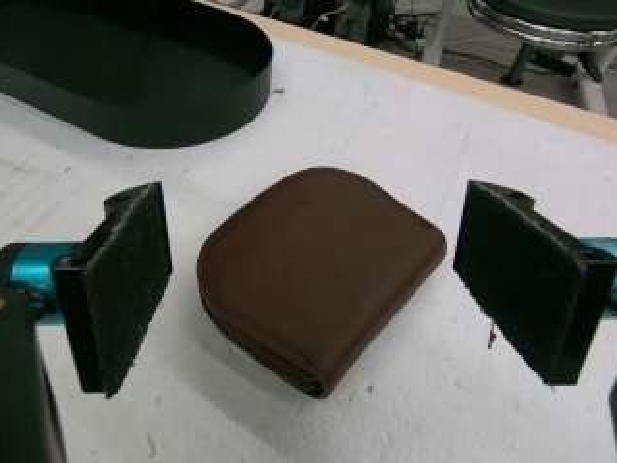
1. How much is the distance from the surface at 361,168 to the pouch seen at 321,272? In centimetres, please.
11.1
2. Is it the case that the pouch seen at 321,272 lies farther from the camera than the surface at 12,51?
no
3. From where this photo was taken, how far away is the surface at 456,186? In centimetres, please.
26.7
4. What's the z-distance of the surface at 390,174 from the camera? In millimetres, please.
269
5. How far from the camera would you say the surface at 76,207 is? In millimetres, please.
226
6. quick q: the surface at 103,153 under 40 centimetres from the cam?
yes
